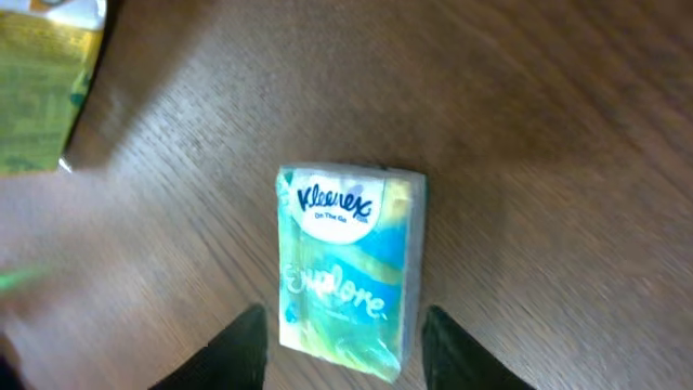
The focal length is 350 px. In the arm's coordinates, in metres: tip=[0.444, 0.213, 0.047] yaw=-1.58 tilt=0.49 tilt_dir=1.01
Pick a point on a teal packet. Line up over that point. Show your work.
Teal packet: at (352, 207)
Where the gripper would land: (371, 289)
Error right in the image ≈ -0.008 m
Error up in the image ≈ 0.027 m
Image right, in the arm's axes = (cos(yaw), sin(yaw)) = (cos(-1.58), sin(-1.58)) = (-0.009, -1.000)
Image up, in the arm's axes = (-sin(yaw), cos(yaw)) = (1.000, -0.009)
Move = error right × image right + error up × image up = -0.008 × (-0.009, -1.000) + 0.027 × (1.000, -0.009) = (0.027, 0.008) m
Goal = tip + move = (0.444, 0.213) + (0.027, 0.008) = (0.471, 0.221) m
Length of the move = √(0.027² + 0.008²) = 0.028 m
Lined up to begin with (within 0.02 m)? 0.028 ≥ 0.02, so no
